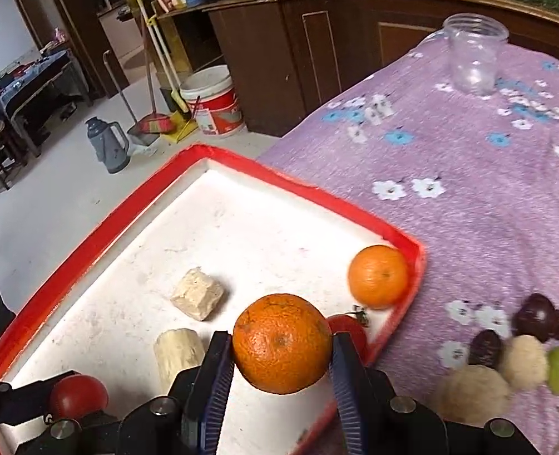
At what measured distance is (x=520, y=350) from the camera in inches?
5.40

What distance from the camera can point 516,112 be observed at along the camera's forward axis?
11.81 inches

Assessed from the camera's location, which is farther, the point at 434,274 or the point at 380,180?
the point at 380,180

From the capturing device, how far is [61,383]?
0.132 meters

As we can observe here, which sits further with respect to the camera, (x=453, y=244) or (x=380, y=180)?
(x=380, y=180)

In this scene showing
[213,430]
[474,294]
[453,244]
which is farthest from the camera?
[453,244]

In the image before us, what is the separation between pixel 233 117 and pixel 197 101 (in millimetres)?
223

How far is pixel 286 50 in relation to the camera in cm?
127.7

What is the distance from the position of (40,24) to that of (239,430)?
5075 mm

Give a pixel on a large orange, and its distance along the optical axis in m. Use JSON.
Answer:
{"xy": [282, 343], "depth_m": 0.105}

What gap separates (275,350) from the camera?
0.343 ft

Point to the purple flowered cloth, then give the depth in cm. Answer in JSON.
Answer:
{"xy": [521, 160], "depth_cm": 25.1}

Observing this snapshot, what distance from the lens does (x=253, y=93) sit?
5.234 feet

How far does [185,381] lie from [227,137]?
185.2 cm

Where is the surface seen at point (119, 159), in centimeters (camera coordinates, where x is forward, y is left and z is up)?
(191.2, 97.6, 42.9)

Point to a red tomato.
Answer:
(349, 327)

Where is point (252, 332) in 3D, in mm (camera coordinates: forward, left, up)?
(109, 9, -35)

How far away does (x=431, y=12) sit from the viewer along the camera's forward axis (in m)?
0.930

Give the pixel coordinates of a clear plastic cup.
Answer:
[476,54]

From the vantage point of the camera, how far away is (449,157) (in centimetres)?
27.1

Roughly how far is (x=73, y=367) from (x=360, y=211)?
223mm
